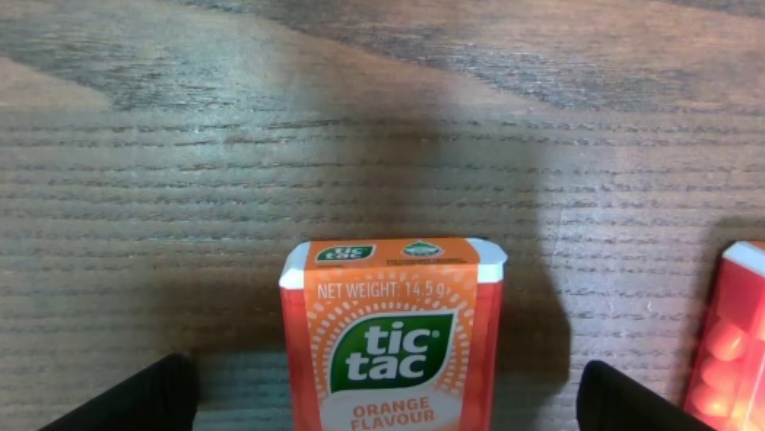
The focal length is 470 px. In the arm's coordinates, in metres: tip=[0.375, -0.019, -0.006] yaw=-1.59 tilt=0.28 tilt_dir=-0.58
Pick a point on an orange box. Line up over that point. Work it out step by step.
Orange box: at (393, 351)
Going straight down, the gripper lands at: (377, 388)
Gap right in the image ≈ 0.002 m
Gap up in the image ≈ 0.014 m
Image right, in the arm's axes = (cos(yaw), sin(yaw)) = (cos(-1.59), sin(-1.59)) = (-0.019, -1.000)
Image up, in the arm's axes = (-sin(yaw), cos(yaw)) = (1.000, -0.019)
Move = gap right · image right + gap up · image up = 0.002 · (-0.019, -1.000) + 0.014 · (1.000, -0.019) = (0.014, -0.002) m
Goal = tip + move = (0.375, -0.019) + (0.014, -0.002) = (0.389, -0.021) m
Length of the move = √(0.014² + (-0.002)²) = 0.014 m
Already lined up (within 0.02 m)? 0.014 < 0.02, so yes
